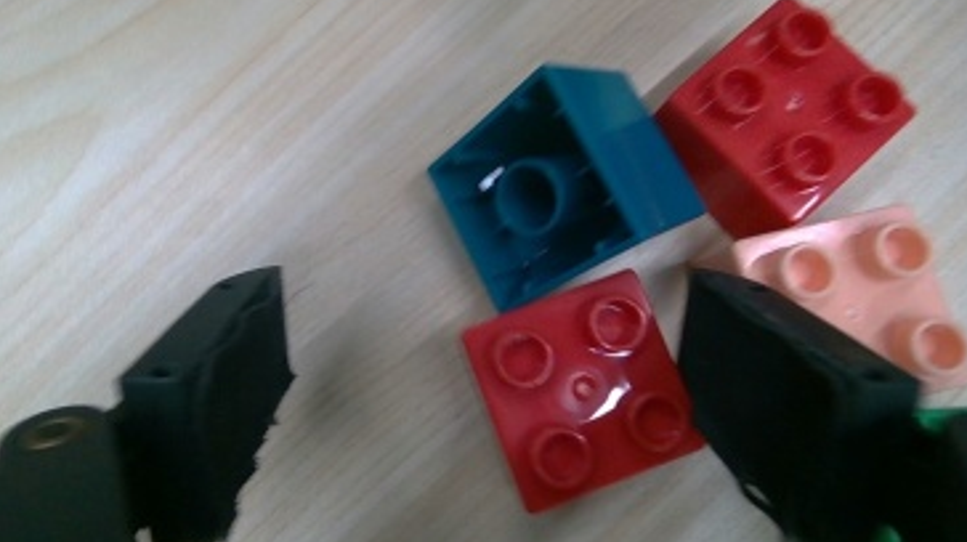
What gripper opening do I need for the blue brick located at (559, 181)?
A: 2.6 in
B: 7.2 in
C: 4.4 in
D: 1.6 in

D

